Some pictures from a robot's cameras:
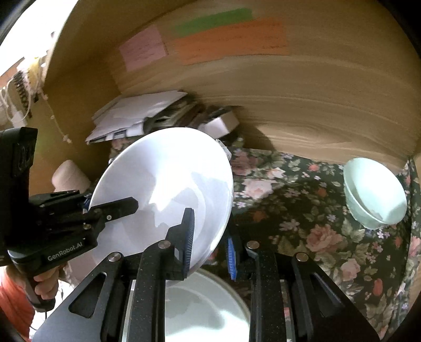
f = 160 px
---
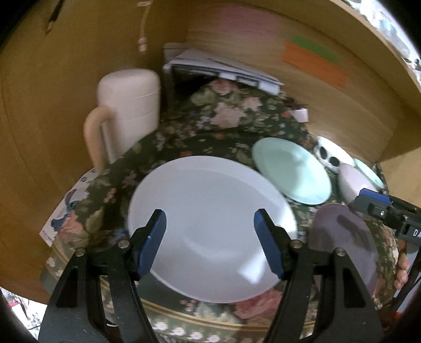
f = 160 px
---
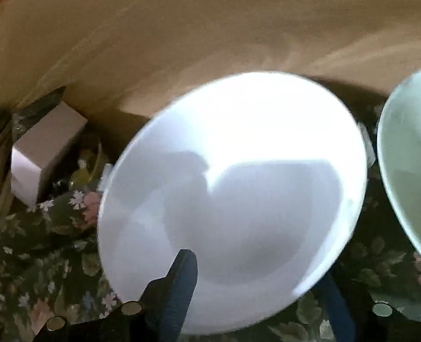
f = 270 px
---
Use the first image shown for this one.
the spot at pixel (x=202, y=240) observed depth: 12.4 cm
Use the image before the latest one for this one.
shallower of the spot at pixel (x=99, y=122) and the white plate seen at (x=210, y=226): The spot at pixel (x=99, y=122)
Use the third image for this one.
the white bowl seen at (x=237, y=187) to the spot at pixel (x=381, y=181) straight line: 8.8 cm
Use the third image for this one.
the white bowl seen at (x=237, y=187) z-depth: 16.7 cm
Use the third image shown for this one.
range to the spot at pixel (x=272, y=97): 15.0 cm
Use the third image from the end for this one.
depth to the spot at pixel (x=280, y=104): 25.4 cm
